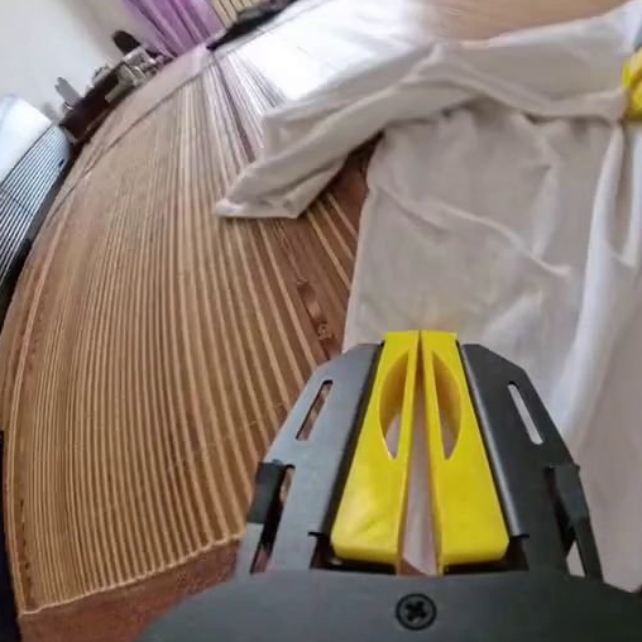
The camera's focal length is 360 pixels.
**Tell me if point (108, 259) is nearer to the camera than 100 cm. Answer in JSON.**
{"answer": true}

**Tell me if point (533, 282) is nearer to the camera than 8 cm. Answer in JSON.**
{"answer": false}

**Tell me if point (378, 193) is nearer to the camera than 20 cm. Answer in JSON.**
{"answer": false}

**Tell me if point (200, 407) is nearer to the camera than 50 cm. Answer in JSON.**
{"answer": true}

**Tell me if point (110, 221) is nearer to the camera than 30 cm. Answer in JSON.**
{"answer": false}

